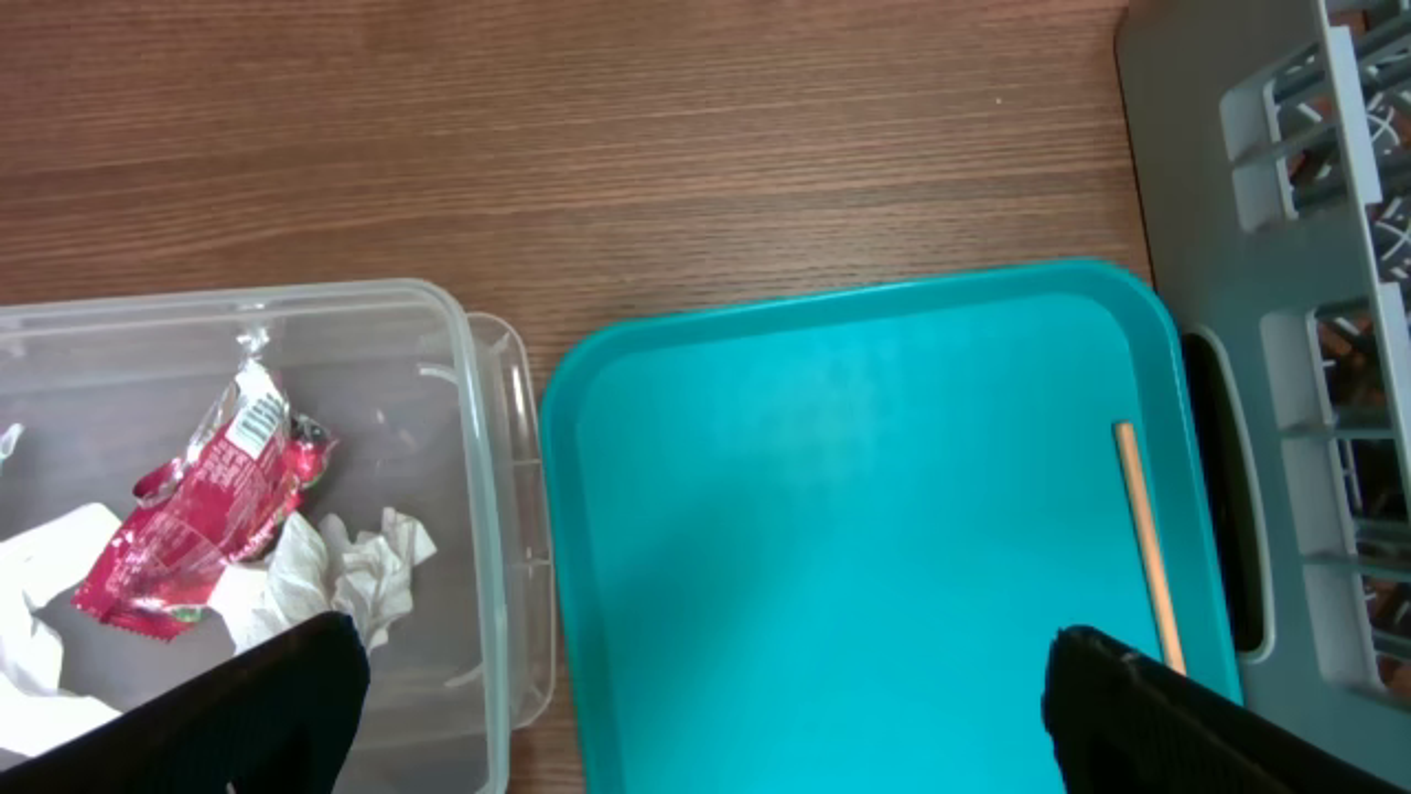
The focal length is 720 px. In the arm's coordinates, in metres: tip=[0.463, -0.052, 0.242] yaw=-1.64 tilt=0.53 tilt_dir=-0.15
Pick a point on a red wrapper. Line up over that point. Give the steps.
Red wrapper: at (210, 497)
Where the gripper would land: (678, 507)
Offset right in the picture ~ -0.198 m
Offset up in the picture ~ 0.004 m
Picture right, in the arm's axes = (cos(yaw), sin(yaw)) = (cos(-1.64), sin(-1.64)) = (-0.069, -0.998)
Picture up, in the arm's axes = (-sin(yaw), cos(yaw)) = (0.998, -0.069)
Move = offset right * picture right + offset up * picture up = -0.198 * (-0.069, -0.998) + 0.004 * (0.998, -0.069) = (0.018, 0.197) m
Target = tip + move = (0.463, -0.052) + (0.018, 0.197) = (0.481, 0.145) m
Distance to move = sqrt(0.018**2 + 0.197**2) = 0.198 m
Lined up already (within 0.02 m)? 0.198 >= 0.02, so no
